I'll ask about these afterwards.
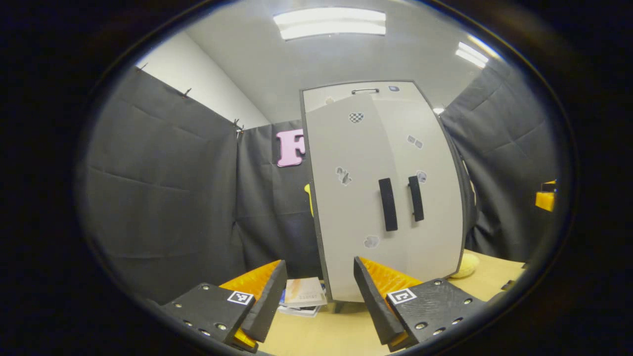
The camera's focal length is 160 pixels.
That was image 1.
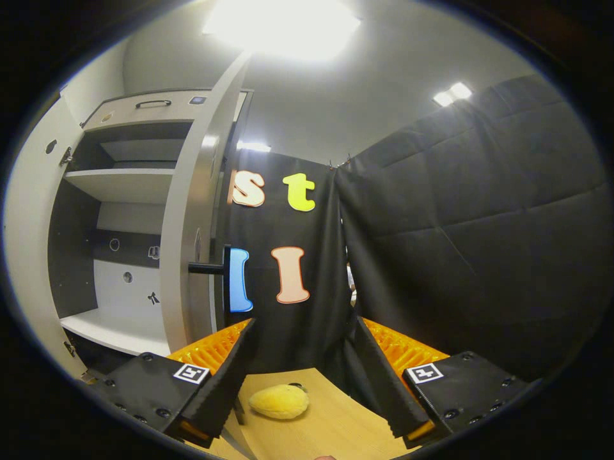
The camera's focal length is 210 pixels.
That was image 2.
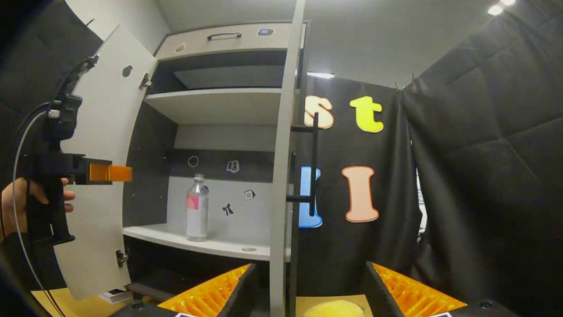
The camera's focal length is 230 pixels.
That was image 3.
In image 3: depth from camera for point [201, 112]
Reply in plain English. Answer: I'd say 66.7 centimeters.
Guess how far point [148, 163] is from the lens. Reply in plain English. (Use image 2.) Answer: Close to 49.6 centimeters.
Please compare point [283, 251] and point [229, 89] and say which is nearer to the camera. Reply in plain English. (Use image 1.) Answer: Point [283, 251] is in front.
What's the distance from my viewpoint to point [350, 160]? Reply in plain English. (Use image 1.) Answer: Depth: 49.5 centimeters.
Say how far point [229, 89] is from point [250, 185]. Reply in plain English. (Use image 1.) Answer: Roughly 229.9 centimeters.
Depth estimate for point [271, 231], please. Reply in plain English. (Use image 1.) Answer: Looks like 101.1 centimeters.
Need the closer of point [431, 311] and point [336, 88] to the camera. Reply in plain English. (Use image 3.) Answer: Point [431, 311].
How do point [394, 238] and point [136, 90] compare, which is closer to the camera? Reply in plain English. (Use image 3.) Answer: Looks like point [136, 90].
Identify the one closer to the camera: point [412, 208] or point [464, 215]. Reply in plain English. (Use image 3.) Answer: I'd say point [464, 215].
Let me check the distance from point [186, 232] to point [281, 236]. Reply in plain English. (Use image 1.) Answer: That's roughly 62.8 centimeters.
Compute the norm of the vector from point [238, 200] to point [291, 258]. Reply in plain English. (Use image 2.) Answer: I get 38.1 centimeters.
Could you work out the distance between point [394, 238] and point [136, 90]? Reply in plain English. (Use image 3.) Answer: 122.0 centimeters or so.
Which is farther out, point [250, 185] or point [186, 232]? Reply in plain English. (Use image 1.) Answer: Point [250, 185] is further.
